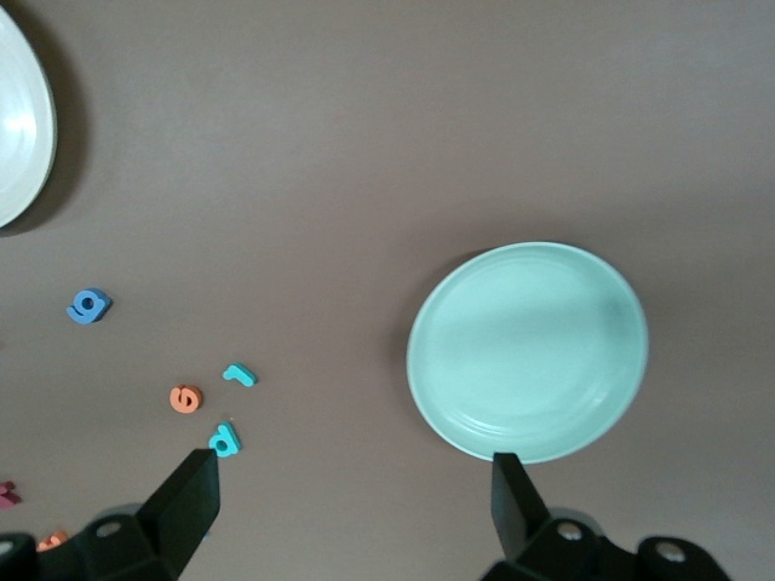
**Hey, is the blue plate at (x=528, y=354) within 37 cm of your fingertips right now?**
Yes.

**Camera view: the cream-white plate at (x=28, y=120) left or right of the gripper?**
Left.

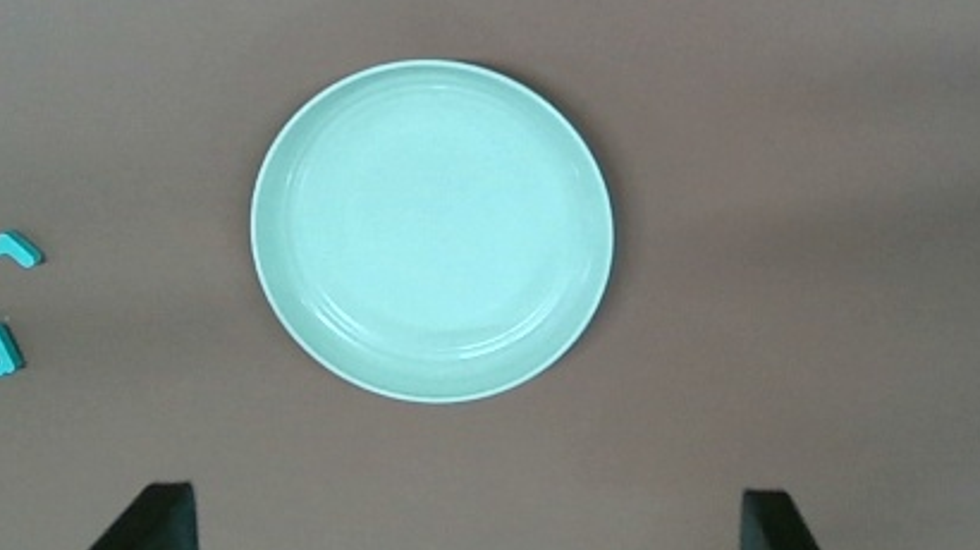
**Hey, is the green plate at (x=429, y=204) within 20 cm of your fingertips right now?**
No.

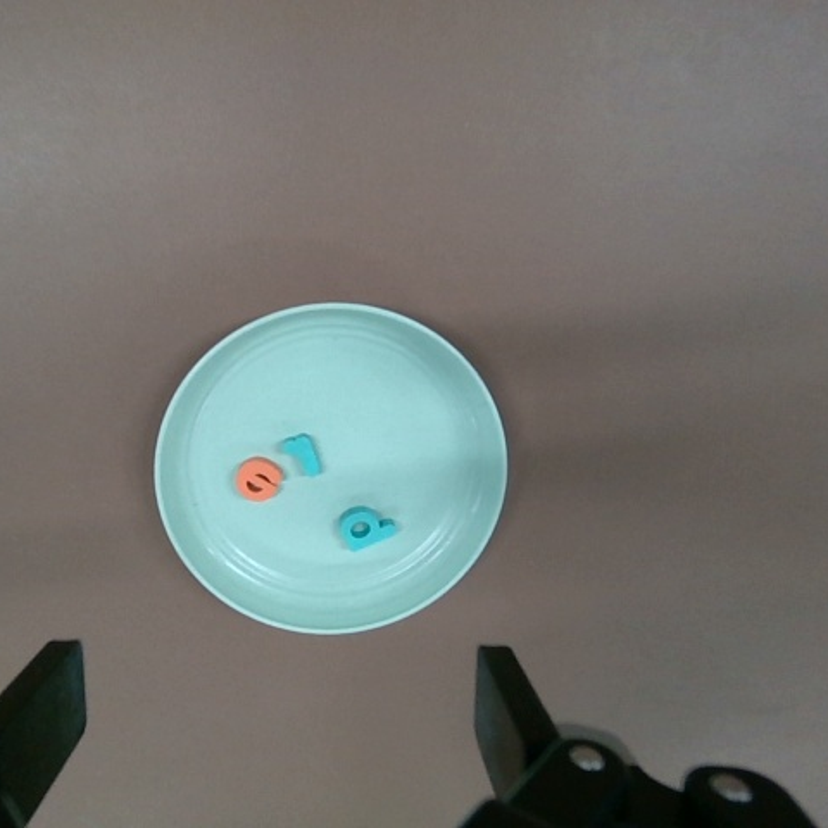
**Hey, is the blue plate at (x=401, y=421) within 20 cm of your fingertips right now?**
No.

